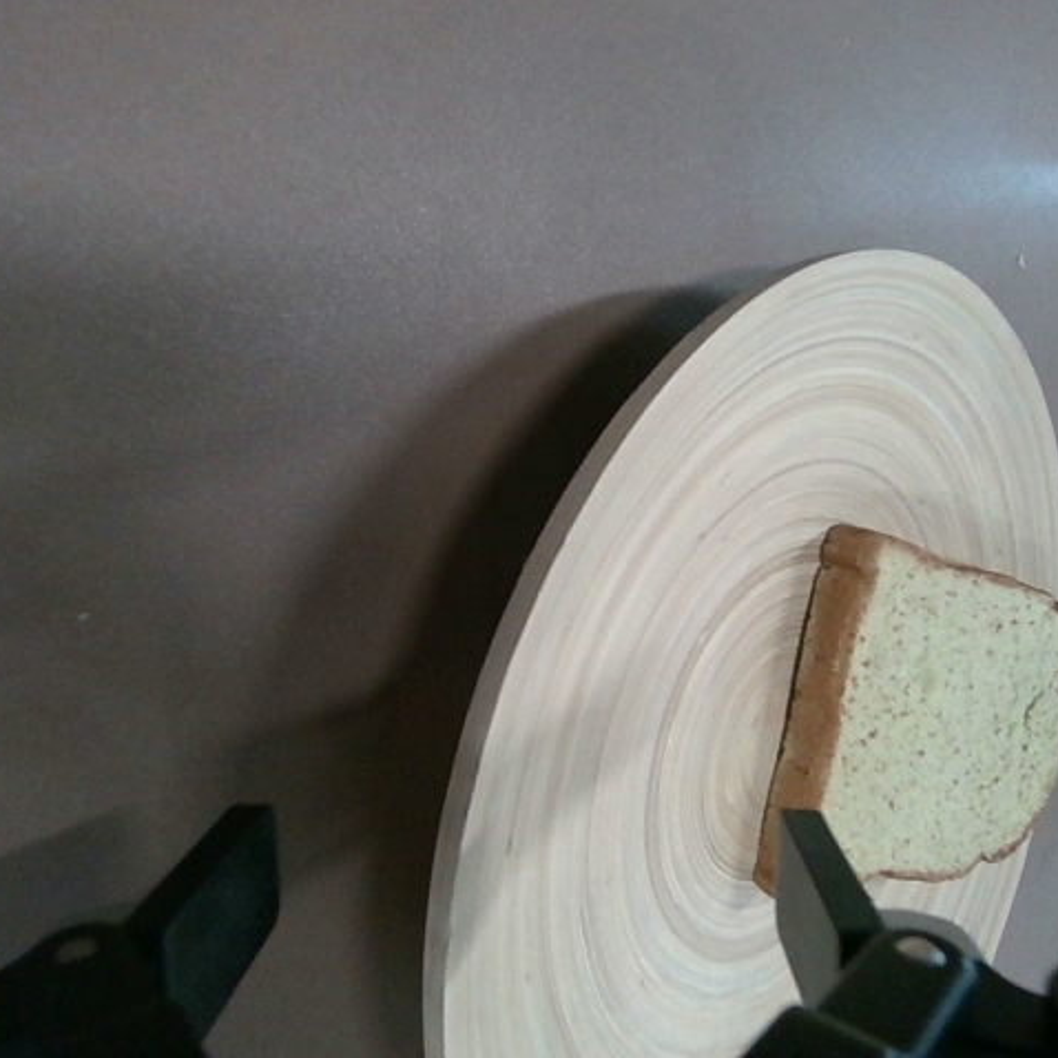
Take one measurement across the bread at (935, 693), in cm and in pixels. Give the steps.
Real span ≈ 10.6 cm
Endpoints: (897, 874), (963, 567)
Apparent span = √((963 - 897)² + (874 - 567)²) = 314 px
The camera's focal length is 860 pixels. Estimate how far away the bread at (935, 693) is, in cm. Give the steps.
Depth = focal length × real span / apparent span = 860 × 10.6 / 314 = 29.0 cm
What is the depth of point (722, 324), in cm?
18.5
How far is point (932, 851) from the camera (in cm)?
29.7
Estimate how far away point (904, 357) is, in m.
0.258
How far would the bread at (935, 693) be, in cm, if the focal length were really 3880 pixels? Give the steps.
Depth = focal length × real span / apparent span = 3880 × 10.6 / 314 = 131.0 cm
